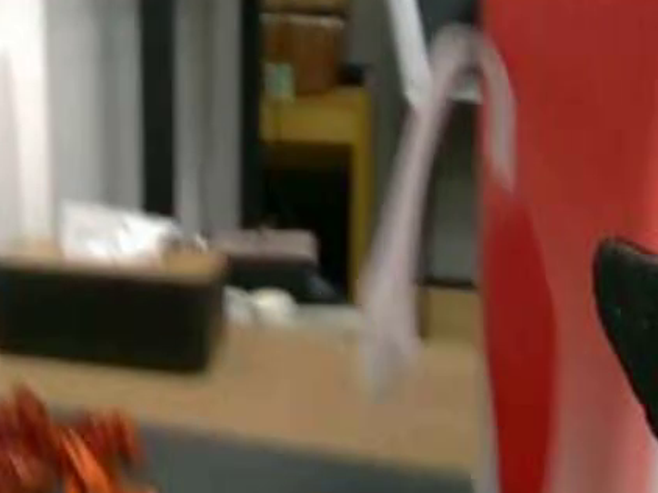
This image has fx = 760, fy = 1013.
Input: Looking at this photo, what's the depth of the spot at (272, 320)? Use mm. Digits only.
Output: 860
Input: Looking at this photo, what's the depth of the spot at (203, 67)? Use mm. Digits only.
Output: 1137
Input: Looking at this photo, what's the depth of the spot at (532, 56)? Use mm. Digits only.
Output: 230
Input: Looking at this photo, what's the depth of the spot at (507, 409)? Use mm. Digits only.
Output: 251
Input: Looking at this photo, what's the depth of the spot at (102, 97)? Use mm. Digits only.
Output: 970
